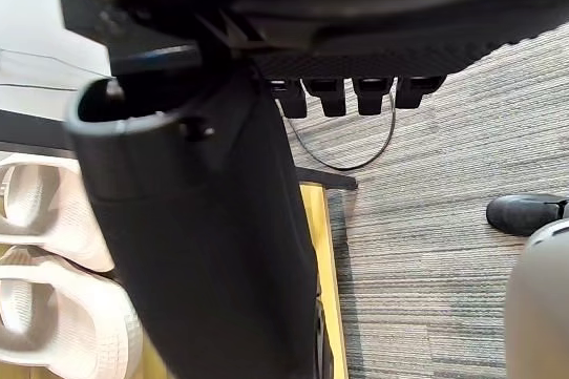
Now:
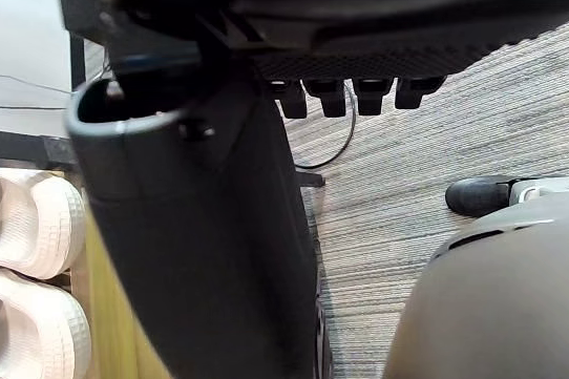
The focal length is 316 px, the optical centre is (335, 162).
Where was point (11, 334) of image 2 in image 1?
[60, 321]
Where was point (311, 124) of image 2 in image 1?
[347, 126]
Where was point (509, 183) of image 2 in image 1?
[559, 203]
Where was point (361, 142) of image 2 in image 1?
[399, 148]
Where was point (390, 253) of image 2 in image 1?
[421, 264]
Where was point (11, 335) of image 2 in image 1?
[60, 323]
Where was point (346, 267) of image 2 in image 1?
[374, 273]
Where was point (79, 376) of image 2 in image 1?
[130, 372]
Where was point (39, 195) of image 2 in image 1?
hidden
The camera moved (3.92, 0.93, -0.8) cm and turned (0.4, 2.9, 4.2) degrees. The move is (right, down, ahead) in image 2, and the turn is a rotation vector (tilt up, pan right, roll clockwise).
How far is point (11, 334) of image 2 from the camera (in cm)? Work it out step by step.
Same point in image 1: (60, 321)
Lens distortion: too large to triangulate
Depth by eye ≈ 25.6 cm
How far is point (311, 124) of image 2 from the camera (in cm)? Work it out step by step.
Same point in image 1: (347, 126)
Lens distortion: small
Without the rotation = (347, 126) rotated by (-0.4, -2.9, -4.2) degrees = (328, 128)
Parallax in x = 328 − 311 = 17 px
Pixels from centre = 328 − 335 = -7 px
Depth = (focal length × move right − pixels from centre × move ahead) ÷ parallax = (316 × 3.92 − (-7) × (-0.8)) ÷ 17 = (1238.72 − 5.6) ÷ 17 = 1233.12 ÷ 17 = 72.5 cm
